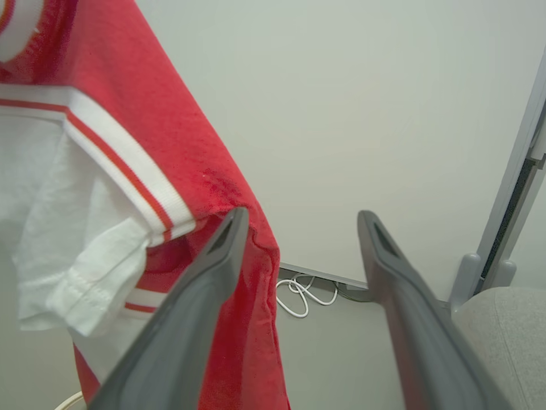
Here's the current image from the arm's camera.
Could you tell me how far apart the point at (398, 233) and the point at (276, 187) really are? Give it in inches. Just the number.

13.5

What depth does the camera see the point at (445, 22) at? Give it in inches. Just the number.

19.0

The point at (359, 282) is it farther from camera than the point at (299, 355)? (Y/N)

Y.

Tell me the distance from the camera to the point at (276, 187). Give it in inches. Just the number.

30.3

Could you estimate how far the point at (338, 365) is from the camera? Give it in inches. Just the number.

24.8

